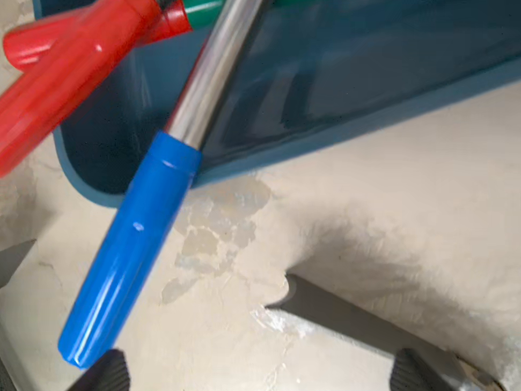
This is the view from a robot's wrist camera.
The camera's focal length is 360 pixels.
**To avoid the storage box at pixel (445, 95), does the gripper go right or left?**
Left

**Ignoring horizontal offset, is the blue grip at pixel (127, 251) down or up from the red grip at pixel (51, 95) in the frame?**
Down

**Compared with the blue grip at pixel (127, 251), which side is the storage box at pixel (445, 95) on in the image, left or right?**
Right

